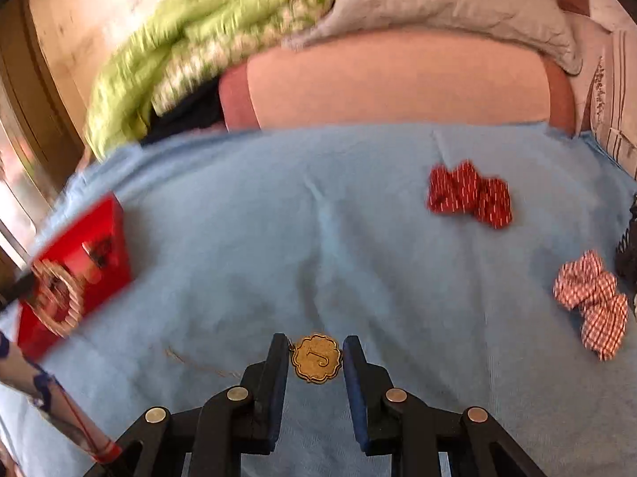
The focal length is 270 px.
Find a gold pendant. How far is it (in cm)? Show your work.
Pixel: (316, 358)
Edge pixels: (309, 334), (324, 383)
Size in the image = sqrt((324 - 309)^2 + (383 - 334)^2) = 51 px
True size ≈ 2.3 cm
Depth = focal length * true size / size in the image = 270 * 2.3 / 51 = 12.2 cm
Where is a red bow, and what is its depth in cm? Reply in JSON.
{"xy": [468, 194], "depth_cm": 21.1}
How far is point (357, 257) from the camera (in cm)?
22.9
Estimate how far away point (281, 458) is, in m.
0.137
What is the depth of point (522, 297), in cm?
17.0
